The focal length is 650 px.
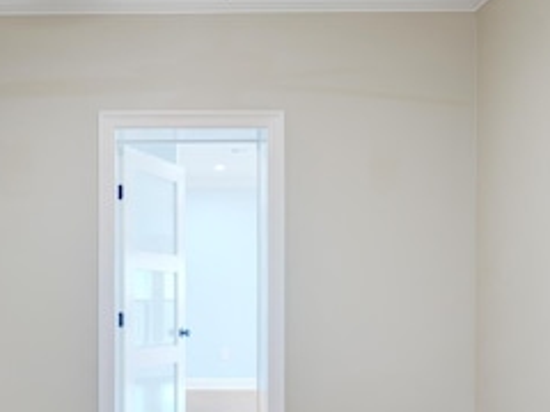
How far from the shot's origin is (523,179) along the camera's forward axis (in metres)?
3.34

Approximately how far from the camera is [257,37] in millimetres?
3679

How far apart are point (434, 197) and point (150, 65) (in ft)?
5.41

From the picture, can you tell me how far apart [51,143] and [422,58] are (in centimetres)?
200

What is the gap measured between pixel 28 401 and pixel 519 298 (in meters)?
2.45

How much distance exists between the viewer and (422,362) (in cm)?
358

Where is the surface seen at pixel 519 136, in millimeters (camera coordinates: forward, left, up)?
(3408, -1074, 285)

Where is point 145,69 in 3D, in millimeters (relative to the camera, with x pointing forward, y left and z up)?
(3541, 707, 705)

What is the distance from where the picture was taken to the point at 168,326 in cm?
416

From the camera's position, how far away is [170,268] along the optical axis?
4.24m

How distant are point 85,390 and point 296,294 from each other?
1226mm

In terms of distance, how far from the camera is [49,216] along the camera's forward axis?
10.9 feet

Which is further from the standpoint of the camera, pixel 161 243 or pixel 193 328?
pixel 193 328

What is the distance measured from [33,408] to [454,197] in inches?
97.8

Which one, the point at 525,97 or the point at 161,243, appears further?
the point at 161,243

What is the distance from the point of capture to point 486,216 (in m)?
3.63

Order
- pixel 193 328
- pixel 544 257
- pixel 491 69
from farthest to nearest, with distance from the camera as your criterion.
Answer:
pixel 193 328, pixel 491 69, pixel 544 257

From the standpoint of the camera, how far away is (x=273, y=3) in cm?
367

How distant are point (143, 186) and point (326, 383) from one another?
158 cm

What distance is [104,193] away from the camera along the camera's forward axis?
340 centimetres

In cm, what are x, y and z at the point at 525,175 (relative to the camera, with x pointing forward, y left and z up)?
(333, -109, 10)

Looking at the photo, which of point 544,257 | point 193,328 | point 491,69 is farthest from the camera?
point 193,328

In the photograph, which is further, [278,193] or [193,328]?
[193,328]
